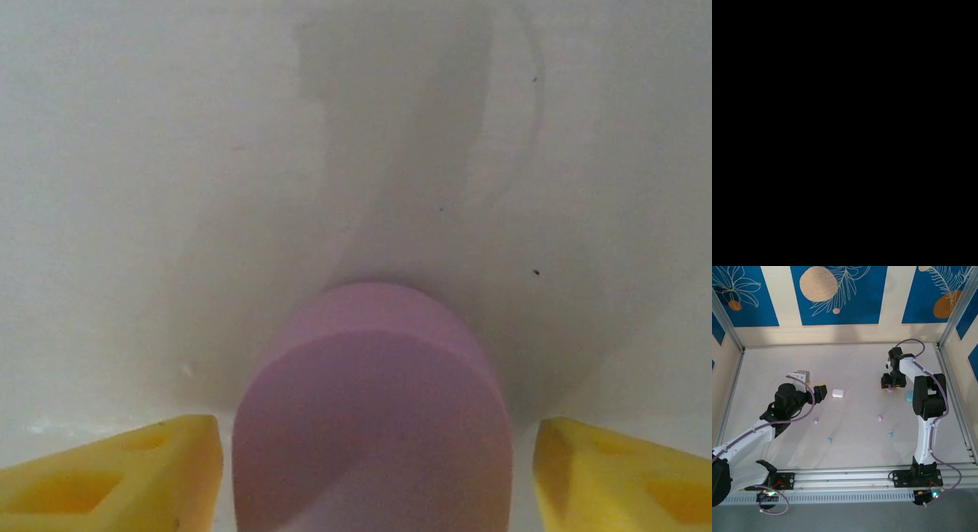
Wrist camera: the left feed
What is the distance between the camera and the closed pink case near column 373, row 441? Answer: Somewhere near 8 centimeters.
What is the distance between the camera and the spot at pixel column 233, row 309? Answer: Somewhere near 10 centimeters.
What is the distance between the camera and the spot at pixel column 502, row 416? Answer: Somewhere near 8 centimeters.
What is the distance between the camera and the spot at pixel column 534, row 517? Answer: Somewhere near 11 centimeters.
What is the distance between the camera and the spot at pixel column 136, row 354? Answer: Somewhere near 10 centimeters.
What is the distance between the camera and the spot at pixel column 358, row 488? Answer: Somewhere near 8 centimeters.
